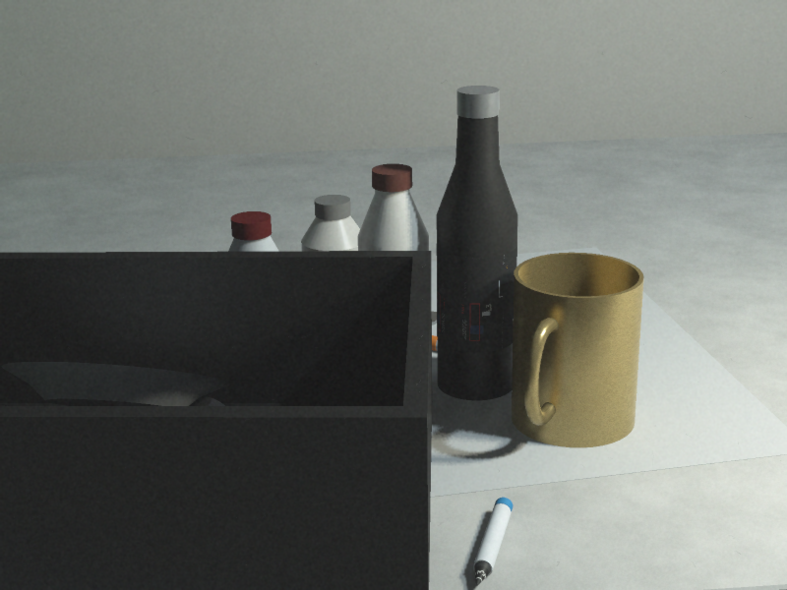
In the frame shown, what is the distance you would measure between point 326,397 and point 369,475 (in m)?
0.263

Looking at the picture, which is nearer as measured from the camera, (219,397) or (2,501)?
(2,501)

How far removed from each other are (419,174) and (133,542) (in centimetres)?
88.5

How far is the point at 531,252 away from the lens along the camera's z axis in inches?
48.38

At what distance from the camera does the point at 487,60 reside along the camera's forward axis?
1582 millimetres

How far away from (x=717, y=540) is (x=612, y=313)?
16.5 cm

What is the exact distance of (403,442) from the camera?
647 mm

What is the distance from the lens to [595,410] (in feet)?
2.765

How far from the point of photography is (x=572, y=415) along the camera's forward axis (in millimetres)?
844

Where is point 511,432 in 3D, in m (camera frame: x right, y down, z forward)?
(0.084, 0.099, 0.876)

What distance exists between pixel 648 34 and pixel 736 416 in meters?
0.820

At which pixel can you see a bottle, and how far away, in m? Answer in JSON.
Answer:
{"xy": [476, 258], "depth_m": 0.881}

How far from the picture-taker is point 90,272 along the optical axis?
885 mm

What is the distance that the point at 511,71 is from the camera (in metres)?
1.590

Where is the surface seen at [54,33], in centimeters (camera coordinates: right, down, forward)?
(-42.3, -32.6, 152.4)

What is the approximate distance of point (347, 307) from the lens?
2.911 ft

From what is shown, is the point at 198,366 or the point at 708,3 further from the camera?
the point at 708,3

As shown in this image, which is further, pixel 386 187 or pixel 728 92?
pixel 728 92
